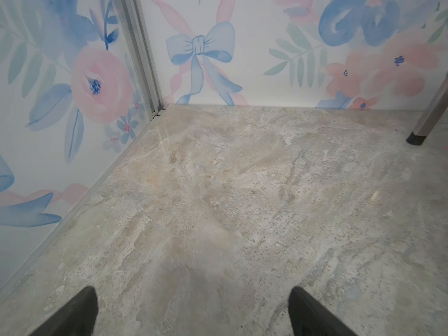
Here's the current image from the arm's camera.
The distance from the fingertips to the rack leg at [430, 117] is 34.6 cm.
